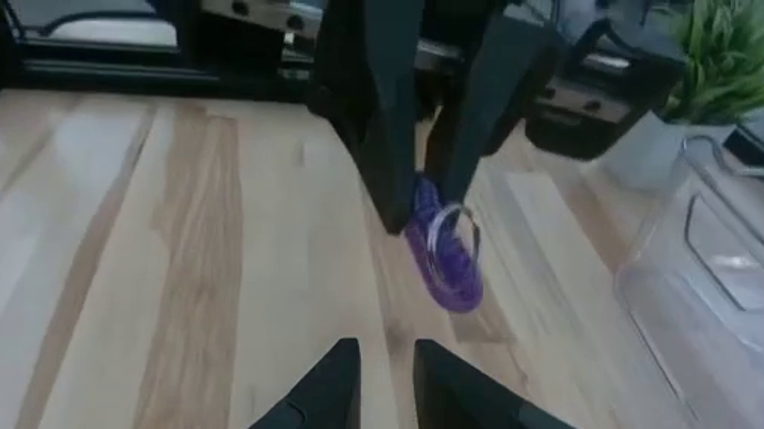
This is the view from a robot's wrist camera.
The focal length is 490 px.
Operator: Distance from the jaw tips to the purple keychain along the approach axis? Use a full sentence.
Robot: Along where the gripper points, the separation between its tips and the purple keychain is 3.1 centimeters.
Operator: Is the purple keychain higher or lower than the gripper's aim point in the wrist camera, and by what distance? Use a full sentence.
Robot: Aligning the fingers with the purple keychain, as seen in the wrist camera, takes a vertical move of 1.1 centimeters up.
Operator: Do we move right or left to line up with the purple keychain? Use a full sentence.
Robot: The lateral correction needed for the purple keychain is to the right.
